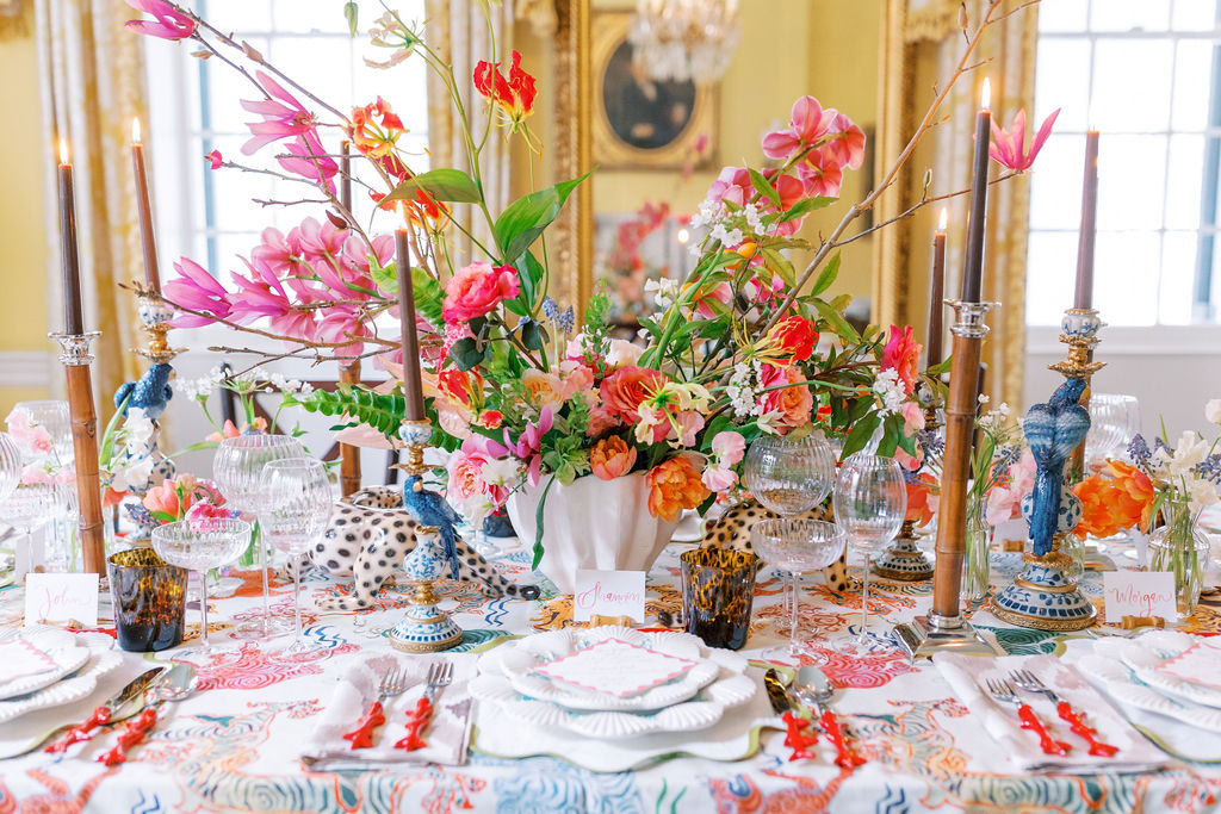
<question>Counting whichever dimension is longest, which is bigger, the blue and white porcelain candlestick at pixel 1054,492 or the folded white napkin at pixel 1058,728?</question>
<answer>The blue and white porcelain candlestick, by longest dimension.</answer>
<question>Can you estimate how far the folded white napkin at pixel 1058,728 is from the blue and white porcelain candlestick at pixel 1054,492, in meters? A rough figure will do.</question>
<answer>Approximately 0.3m.</answer>
